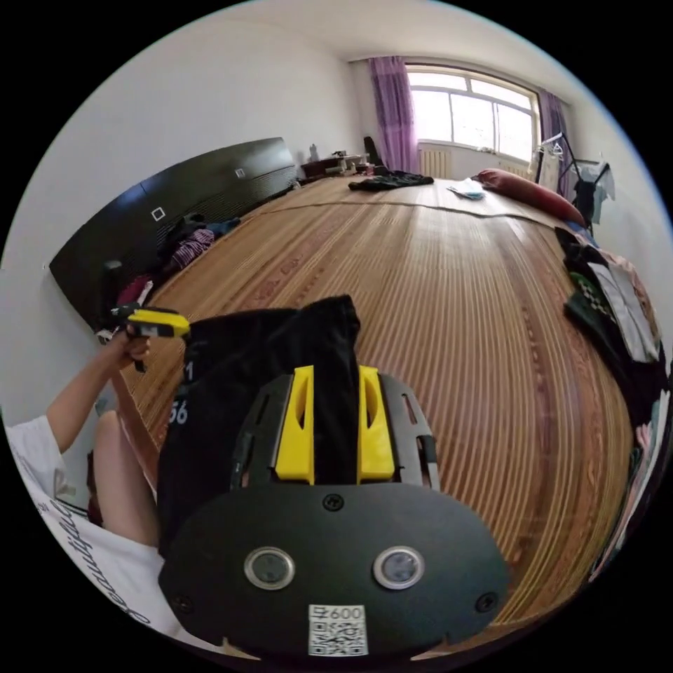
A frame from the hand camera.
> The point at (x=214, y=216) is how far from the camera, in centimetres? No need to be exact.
123 centimetres
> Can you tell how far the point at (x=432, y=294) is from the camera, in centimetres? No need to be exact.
37 centimetres
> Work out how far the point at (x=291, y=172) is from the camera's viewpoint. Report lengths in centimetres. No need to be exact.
172 centimetres
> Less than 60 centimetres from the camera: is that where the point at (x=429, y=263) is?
yes
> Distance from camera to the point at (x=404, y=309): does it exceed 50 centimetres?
no
